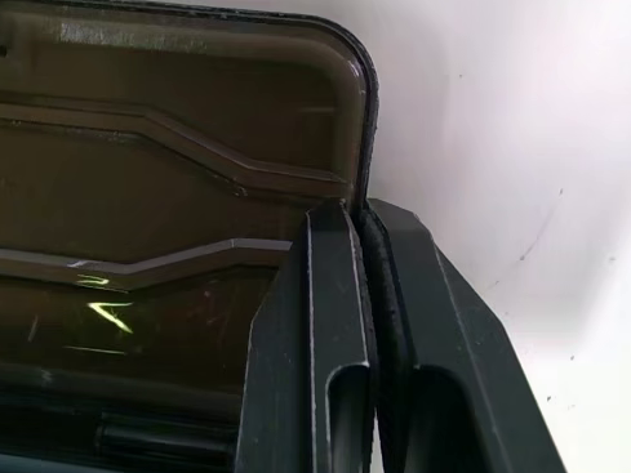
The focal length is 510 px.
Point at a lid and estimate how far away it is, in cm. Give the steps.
Pixel: (12, 242)
Edge pixels: (68, 393), (129, 1)
Apparent size = √((129 − 68)² + (393 − 1)²) = 397 px
True size ≈ 7.9 cm
Depth = focal length × true size ÷ apparent size = 510 × 7.9 ÷ 397 = 10.1 cm
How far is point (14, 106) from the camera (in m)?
0.102
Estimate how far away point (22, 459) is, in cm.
9.3
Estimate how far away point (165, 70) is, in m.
0.098
